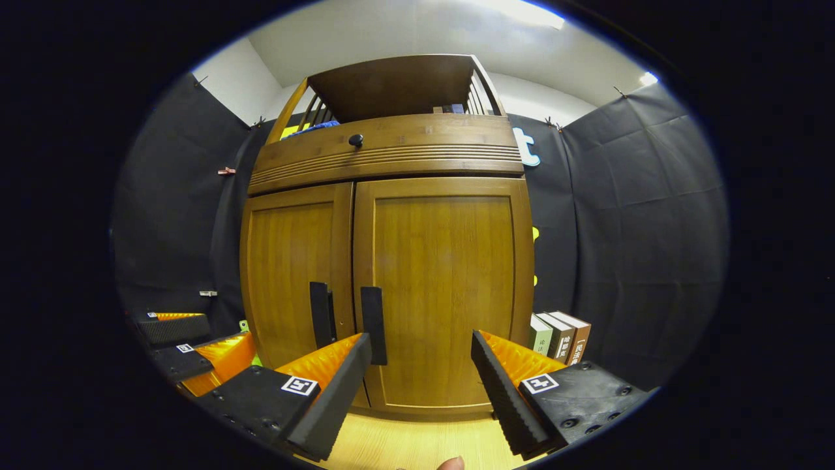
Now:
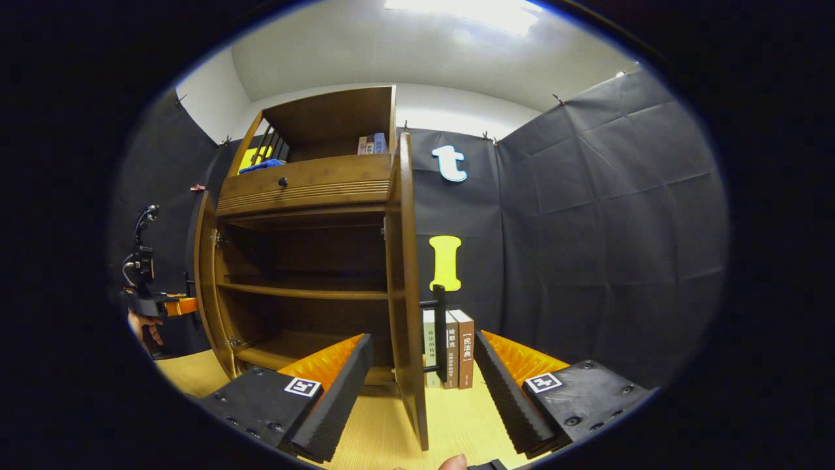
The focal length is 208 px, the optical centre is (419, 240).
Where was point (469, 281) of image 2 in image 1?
[544, 277]
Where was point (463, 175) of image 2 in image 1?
[536, 159]
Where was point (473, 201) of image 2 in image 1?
[548, 188]
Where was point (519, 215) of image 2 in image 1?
[594, 206]
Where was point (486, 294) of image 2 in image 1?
[559, 292]
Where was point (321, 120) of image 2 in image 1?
[381, 88]
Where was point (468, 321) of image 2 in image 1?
[585, 326]
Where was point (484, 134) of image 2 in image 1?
[547, 119]
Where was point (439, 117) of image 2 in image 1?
hidden
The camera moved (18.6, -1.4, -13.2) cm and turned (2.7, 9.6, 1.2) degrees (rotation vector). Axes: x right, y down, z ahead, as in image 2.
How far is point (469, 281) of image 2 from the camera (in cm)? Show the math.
Same point in image 1: (544, 277)
Lens distortion: too large to triangulate
Depth by eye ≈ 107.2 cm
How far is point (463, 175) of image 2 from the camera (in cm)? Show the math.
Same point in image 1: (536, 159)
Lens distortion: too large to triangulate
Depth by eye ≈ 115.5 cm
